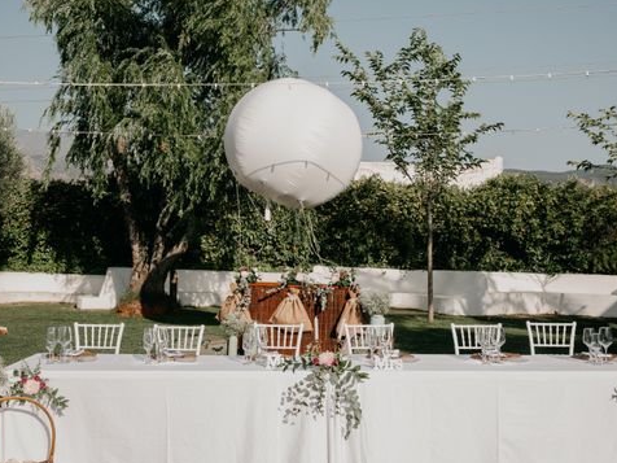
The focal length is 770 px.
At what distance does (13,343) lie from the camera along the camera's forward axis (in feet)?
49.5

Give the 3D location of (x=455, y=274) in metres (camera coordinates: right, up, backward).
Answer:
(4.19, -1.22, -22.01)

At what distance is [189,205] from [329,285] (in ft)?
22.3

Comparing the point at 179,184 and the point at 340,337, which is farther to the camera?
the point at 179,184

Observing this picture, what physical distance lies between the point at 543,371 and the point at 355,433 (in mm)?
1776

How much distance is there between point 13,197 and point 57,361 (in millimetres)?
16301

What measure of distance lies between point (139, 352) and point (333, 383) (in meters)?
7.60

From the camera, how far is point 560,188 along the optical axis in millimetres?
22122

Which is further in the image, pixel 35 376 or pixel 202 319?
pixel 202 319

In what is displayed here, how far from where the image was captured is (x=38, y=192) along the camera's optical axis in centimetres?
2438

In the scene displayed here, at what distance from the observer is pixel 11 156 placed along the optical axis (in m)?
21.6

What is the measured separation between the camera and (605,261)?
21.6 metres

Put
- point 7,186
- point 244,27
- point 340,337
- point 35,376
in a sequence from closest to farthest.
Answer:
point 35,376 → point 340,337 → point 244,27 → point 7,186

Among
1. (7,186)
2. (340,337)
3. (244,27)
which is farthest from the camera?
(7,186)

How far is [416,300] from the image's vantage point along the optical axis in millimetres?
22326

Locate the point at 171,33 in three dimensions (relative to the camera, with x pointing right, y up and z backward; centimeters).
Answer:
(-347, 504, -1948)

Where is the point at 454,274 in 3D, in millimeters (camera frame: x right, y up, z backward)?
(4161, -1217, -22046)

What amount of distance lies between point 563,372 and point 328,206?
16.7 m

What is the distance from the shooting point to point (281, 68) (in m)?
19.3

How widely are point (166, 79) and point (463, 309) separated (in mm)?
9986

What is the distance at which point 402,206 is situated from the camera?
22.8 m

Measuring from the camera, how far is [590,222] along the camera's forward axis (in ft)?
70.9

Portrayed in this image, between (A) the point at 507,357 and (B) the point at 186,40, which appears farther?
(B) the point at 186,40
